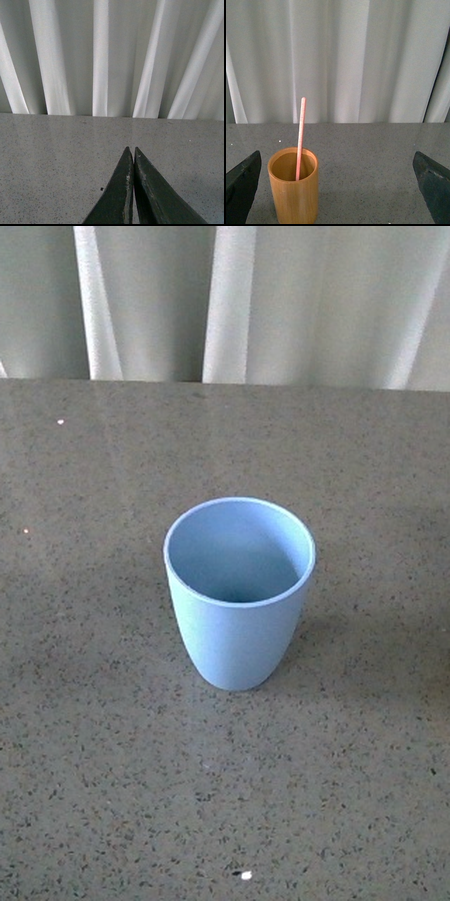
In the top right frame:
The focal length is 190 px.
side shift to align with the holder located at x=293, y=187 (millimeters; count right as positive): -44
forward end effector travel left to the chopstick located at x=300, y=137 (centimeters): 18.5
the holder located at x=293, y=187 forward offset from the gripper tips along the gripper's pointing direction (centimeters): 10.8
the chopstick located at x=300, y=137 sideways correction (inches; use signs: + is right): -1.6
